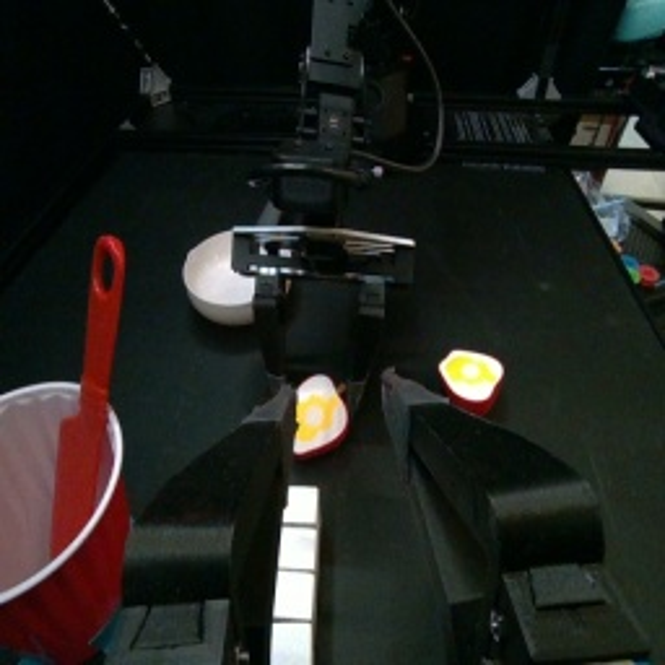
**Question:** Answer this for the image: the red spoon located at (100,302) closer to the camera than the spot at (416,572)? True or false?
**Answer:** True.

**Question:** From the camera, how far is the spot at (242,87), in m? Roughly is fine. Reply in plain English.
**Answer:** The spot at (242,87) lies at roughly 1.04 metres from the camera.

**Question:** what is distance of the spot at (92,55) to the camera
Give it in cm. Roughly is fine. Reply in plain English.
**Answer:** Along the camera's viewing axis, the spot at (92,55) is 78 centimetres out.

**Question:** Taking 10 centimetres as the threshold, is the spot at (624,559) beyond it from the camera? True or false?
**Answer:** True.

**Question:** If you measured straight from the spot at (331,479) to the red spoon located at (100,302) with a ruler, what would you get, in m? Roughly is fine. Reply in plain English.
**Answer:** The 3D distance between the spot at (331,479) and the red spoon located at (100,302) comes to 0.21 metres.

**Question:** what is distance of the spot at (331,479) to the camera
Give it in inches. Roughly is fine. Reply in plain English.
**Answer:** The spot at (331,479) lies at roughly 14 inches from the camera.

